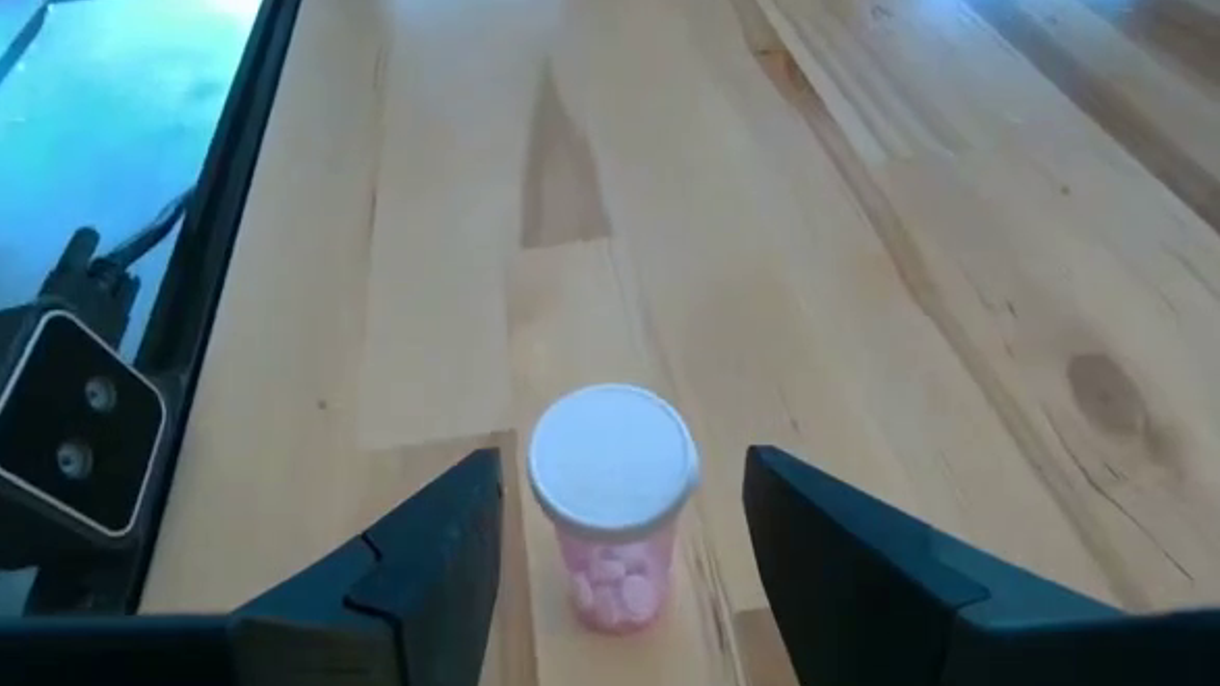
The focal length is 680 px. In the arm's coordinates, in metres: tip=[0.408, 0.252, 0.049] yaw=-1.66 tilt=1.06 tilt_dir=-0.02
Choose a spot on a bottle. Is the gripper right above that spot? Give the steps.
Bottle: pixel (612, 502)
Going straight down, the gripper lands at: (636, 472)
Gap right in the image: about -0.004 m
Gap up in the image: about -0.007 m
Image right, in the arm's axes = (cos(yaw), sin(yaw)) = (cos(-1.66), sin(-1.66)) = (-0.089, -0.996)
Image up, in the arm's axes = (-sin(yaw), cos(yaw)) = (0.996, -0.089)
Move = gap right * image right + gap up * image up = -0.004 * (-0.089, -0.996) + (-0.007) * (0.996, -0.089) = (-0.007, 0.005) m
Goal = tip + move = (0.408, 0.252) + (-0.007, 0.005) = (0.401, 0.257) m
Distance to move = sqrt((-0.007)^2 + 0.005^2) = 0.009 m
Lined up (within 0.02 m)? 0.009 < 0.02, so yes
